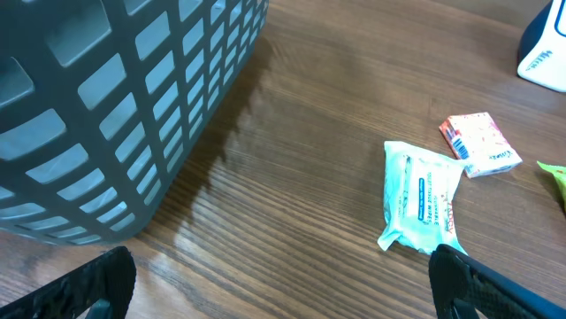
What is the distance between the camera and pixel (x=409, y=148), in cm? Looking through the camera, pixel (x=409, y=148) is about 30.5 cm away.
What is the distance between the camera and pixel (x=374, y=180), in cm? Looking through the camera, pixel (x=374, y=180) is about 30.9 cm away.
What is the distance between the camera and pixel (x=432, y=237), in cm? Looking through the camera, pixel (x=432, y=237) is about 24.0 cm away.
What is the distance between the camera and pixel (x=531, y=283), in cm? Looking through the camera, pixel (x=531, y=283) is about 26.7 cm away.
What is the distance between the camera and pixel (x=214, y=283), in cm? Looking through the camera, pixel (x=214, y=283) is about 23.6 cm away.
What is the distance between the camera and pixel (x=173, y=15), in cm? Looking through the camera, pixel (x=173, y=15) is about 14.6 cm away.
